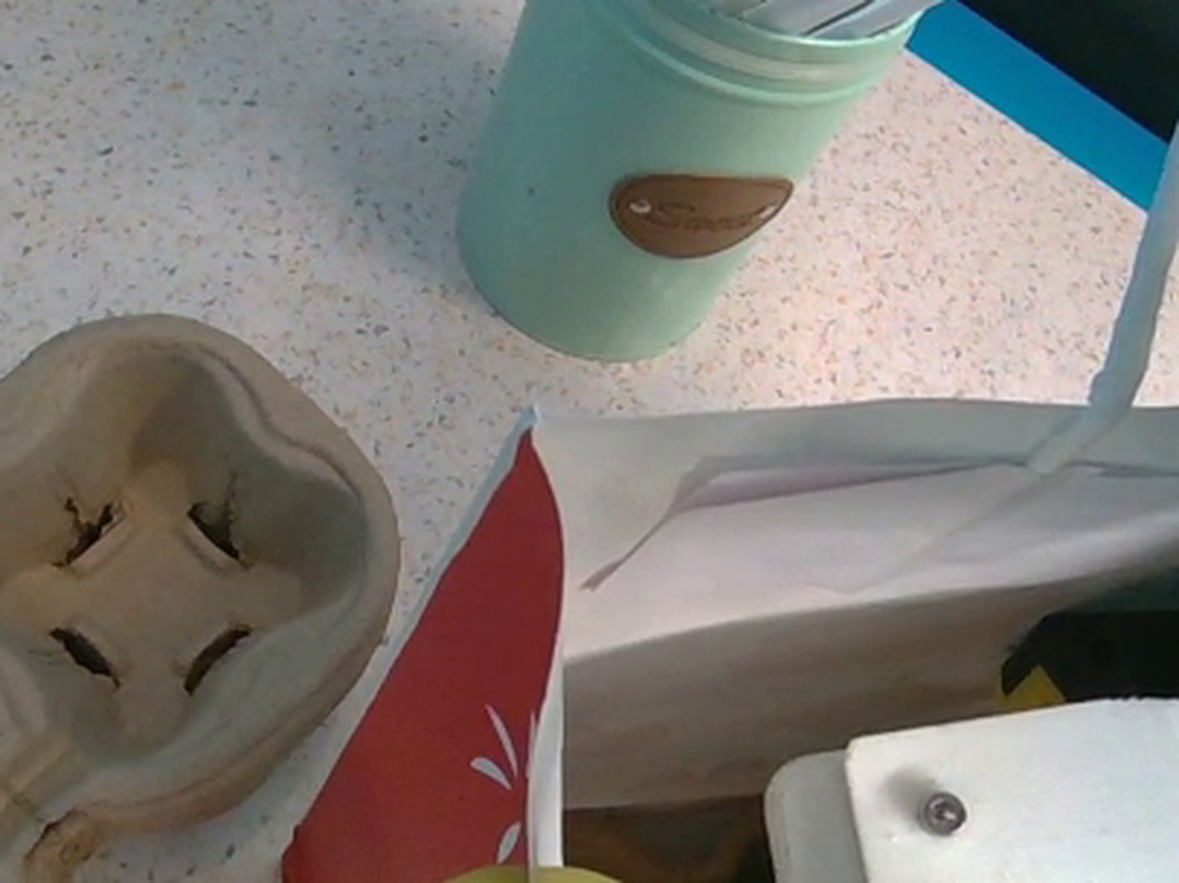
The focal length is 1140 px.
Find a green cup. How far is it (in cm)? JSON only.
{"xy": [654, 126], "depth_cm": 31.4}
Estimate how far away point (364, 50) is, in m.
0.452
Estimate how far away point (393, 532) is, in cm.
27.0
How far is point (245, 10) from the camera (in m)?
0.444
